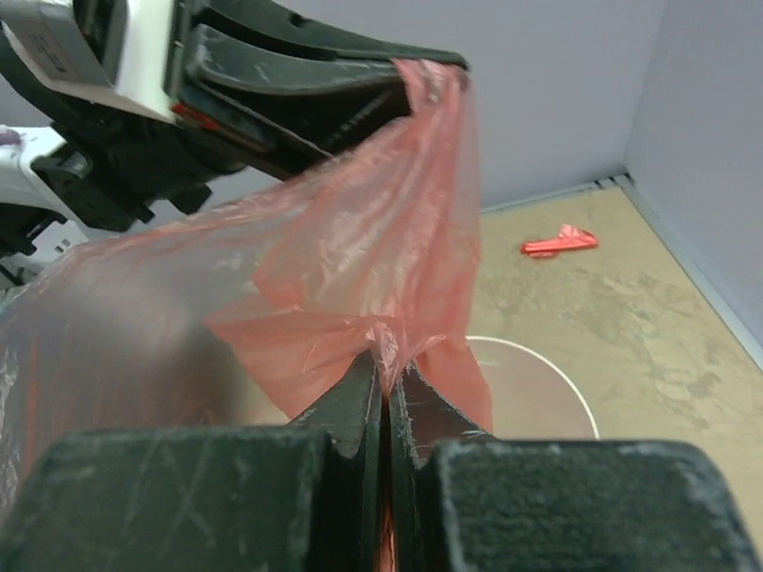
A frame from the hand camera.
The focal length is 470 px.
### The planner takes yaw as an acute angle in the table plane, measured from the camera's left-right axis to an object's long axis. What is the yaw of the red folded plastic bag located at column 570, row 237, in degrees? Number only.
3

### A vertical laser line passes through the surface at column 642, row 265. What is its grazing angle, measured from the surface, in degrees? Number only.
90

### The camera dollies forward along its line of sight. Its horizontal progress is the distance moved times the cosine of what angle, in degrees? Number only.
49

